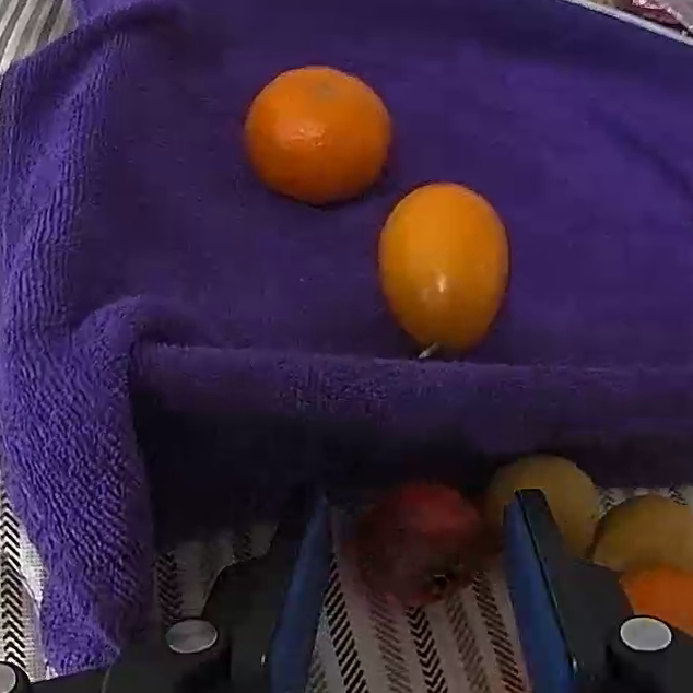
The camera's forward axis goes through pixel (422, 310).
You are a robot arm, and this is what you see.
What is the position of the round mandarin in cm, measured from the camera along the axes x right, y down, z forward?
(-2.5, -5.0, 16.4)
